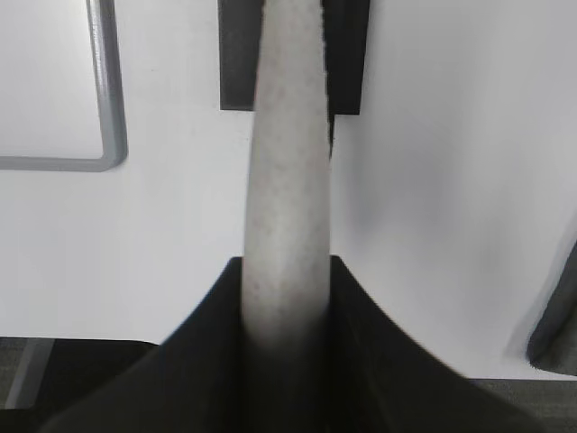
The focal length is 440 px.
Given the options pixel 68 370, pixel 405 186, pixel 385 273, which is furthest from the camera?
pixel 68 370

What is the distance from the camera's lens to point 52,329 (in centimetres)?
29.9

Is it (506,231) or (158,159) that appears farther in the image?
(506,231)

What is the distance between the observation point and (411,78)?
0.244 metres

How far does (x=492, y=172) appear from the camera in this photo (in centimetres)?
26.5

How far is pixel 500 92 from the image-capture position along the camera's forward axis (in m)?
0.248

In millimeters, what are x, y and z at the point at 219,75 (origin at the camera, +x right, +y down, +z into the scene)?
(-38, -68, 241)

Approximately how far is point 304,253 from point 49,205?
23.0 centimetres

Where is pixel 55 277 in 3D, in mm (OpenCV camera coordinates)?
(-150, 50, 285)

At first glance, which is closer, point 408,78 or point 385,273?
point 408,78

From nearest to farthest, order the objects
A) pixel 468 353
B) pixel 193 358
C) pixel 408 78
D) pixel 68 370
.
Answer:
pixel 193 358 → pixel 408 78 → pixel 468 353 → pixel 68 370

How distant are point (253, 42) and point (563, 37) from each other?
0.540 feet

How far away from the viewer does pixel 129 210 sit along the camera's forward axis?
0.269 m

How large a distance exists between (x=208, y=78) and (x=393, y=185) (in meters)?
0.124

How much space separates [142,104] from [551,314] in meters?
0.291

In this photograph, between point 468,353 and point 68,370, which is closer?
point 468,353

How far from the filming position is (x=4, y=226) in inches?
10.68

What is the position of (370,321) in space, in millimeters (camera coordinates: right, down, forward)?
(15, 23, 84)

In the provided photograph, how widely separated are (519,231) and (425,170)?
75 mm

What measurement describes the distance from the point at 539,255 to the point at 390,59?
0.529 feet

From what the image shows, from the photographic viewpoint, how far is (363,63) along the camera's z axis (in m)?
0.238

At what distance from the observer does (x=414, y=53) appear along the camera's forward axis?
239 millimetres

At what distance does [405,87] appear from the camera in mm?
246
